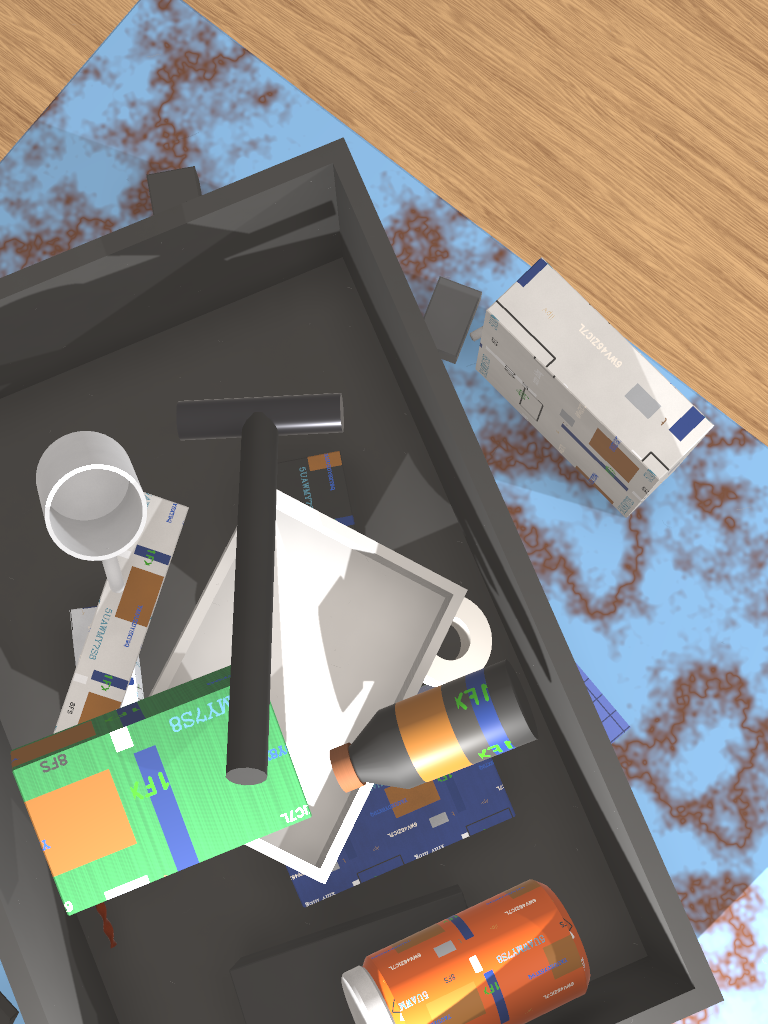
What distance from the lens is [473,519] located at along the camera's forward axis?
1268 mm

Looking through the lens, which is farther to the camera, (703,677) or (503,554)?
(703,677)

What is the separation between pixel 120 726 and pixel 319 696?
0.548ft

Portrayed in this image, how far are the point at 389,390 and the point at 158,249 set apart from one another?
0.818 feet

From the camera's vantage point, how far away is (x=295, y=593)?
49.43 inches

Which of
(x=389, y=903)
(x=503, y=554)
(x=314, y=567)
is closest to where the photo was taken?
(x=503, y=554)

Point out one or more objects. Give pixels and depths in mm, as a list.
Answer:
- mug [91,499]: 1254 mm
- box [149,792]: 1132 mm

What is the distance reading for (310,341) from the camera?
4.625 feet

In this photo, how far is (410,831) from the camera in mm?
1294

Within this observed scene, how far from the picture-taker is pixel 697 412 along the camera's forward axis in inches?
48.11

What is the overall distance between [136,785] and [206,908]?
250 millimetres

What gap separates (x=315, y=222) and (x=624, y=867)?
499 millimetres

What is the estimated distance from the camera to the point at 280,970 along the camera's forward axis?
4.081 feet

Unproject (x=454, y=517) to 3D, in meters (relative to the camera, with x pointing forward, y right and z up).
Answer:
(1.389, 0.053, -0.004)

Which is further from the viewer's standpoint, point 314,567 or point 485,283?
point 485,283

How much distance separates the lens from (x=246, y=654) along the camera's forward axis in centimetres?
112.4

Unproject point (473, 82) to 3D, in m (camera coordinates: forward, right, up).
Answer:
(2.225, 0.108, 0.521)

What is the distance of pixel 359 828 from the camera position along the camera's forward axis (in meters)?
1.29
